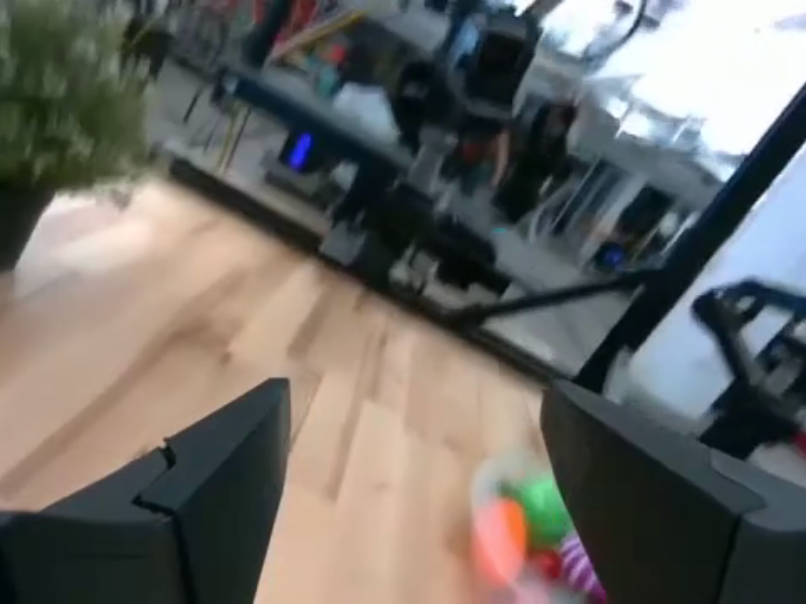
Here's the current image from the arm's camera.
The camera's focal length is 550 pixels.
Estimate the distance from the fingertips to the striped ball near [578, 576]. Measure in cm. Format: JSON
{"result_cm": 32}
